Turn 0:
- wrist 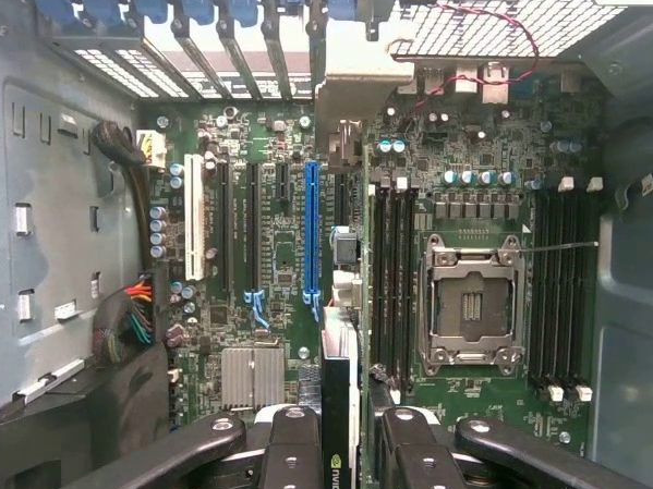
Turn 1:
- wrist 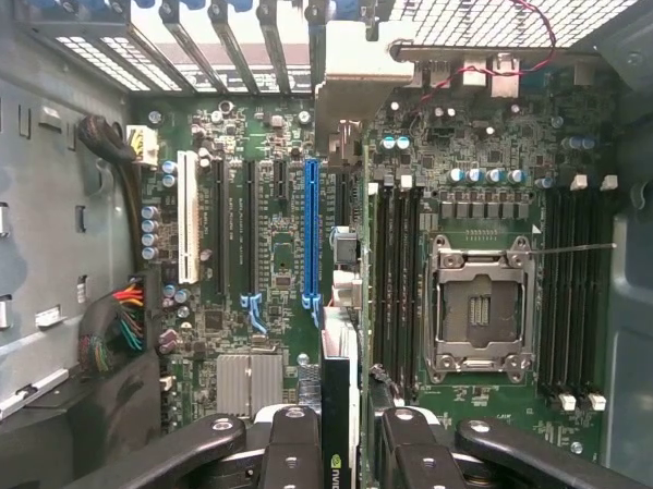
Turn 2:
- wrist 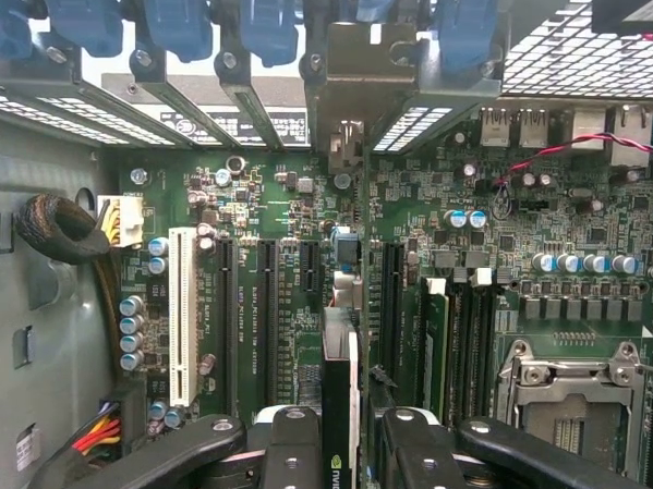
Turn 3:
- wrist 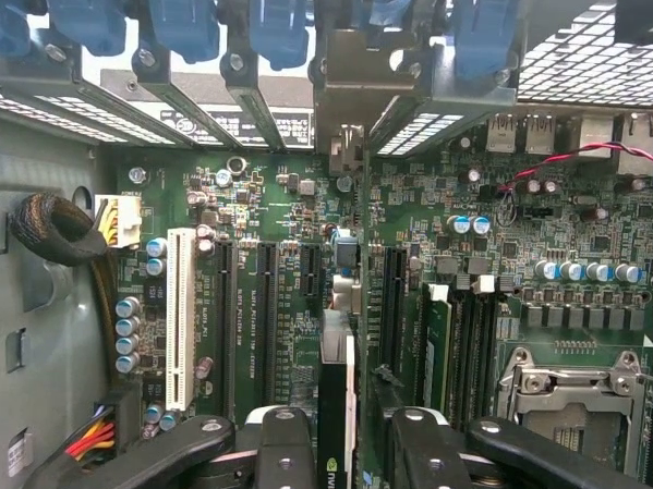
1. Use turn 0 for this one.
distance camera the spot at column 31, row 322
I'd estimate 191 mm.
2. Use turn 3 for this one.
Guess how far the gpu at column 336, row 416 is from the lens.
Depth: 135 mm.
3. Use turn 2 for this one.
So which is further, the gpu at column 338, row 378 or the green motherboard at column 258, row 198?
The green motherboard is further.
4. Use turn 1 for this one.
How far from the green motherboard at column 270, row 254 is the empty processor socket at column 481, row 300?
They're about 148 mm apart.
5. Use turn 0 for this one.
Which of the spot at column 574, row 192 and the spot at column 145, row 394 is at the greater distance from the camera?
It would be the spot at column 574, row 192.
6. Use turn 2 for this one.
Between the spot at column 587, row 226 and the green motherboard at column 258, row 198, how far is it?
Around 165 mm.
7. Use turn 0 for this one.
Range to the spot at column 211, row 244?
Depth: 304 mm.
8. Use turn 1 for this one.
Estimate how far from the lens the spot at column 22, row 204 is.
Approximately 185 mm.
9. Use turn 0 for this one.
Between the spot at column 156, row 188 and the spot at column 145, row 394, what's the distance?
Around 139 mm, point to point.
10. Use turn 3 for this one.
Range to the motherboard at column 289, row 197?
Close to 209 mm.
